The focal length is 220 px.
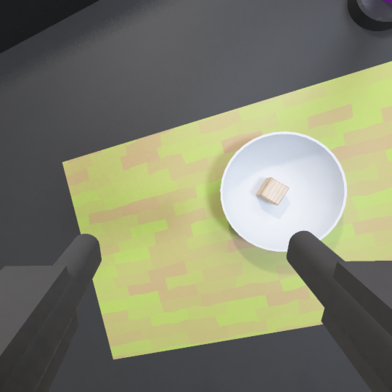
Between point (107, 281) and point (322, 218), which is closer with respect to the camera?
point (322, 218)

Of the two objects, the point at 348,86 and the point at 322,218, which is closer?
the point at 322,218

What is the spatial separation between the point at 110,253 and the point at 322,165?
35.6cm

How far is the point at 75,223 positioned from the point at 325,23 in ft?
1.671

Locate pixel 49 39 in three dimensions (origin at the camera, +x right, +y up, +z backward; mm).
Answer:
(-258, 275, -366)

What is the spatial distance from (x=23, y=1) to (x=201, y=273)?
614 millimetres

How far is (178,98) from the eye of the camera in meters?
0.361

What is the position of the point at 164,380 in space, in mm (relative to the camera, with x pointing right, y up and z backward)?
(-56, -314, -374)

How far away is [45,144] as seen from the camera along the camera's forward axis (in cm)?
37.1

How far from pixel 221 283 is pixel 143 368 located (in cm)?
20.5

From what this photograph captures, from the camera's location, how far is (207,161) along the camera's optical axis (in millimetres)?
361

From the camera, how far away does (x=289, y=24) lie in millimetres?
352

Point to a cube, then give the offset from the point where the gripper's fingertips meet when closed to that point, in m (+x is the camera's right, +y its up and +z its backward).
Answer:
(272, 191), offset (0.108, 0.037, -0.201)

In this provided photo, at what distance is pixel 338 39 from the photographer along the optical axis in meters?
0.350

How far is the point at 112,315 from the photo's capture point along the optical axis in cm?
37.3

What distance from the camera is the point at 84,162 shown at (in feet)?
1.208

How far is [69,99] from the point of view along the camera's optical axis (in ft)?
1.205

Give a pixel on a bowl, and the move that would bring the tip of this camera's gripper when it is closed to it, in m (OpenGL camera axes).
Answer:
(304, 197), offset (0.162, 0.028, -0.225)
